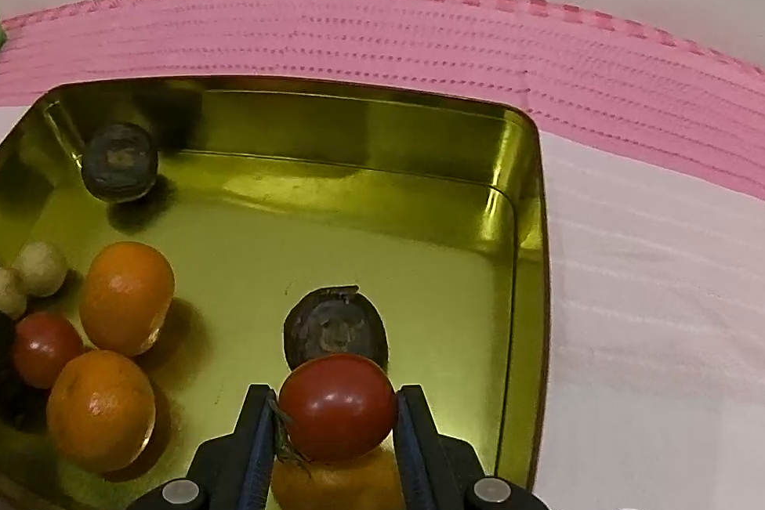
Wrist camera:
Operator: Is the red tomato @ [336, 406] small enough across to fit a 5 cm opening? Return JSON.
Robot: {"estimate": true}
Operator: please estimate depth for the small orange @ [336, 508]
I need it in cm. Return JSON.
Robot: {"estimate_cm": 11.9}
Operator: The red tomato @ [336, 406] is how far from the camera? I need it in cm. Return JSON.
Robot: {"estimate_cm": 10.7}
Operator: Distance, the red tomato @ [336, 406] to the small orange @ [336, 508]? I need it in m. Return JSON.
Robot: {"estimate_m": 0.035}
